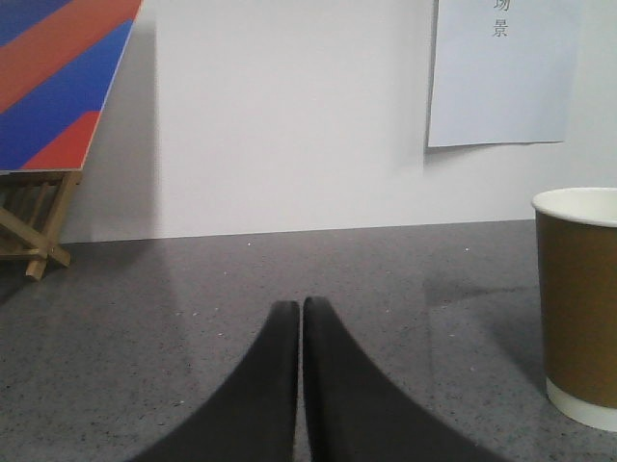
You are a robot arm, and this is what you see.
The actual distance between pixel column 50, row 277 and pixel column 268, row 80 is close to 362 mm.
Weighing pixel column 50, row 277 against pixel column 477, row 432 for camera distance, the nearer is pixel column 477, row 432.
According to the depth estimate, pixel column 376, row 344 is 378 mm from the camera.
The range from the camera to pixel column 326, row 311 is 107 mm.
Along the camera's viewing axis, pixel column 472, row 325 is 402 mm out.
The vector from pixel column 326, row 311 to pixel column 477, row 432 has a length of 224 mm.
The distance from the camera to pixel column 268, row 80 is 632 mm.
